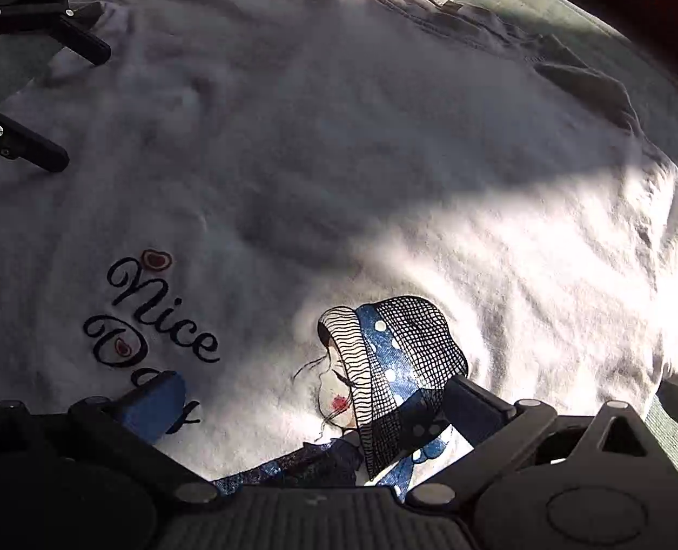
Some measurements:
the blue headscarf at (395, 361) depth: 15.6cm
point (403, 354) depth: 15.8cm
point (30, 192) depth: 17.7cm
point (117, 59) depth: 22.6cm
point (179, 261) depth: 16.5cm
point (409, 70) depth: 22.1cm
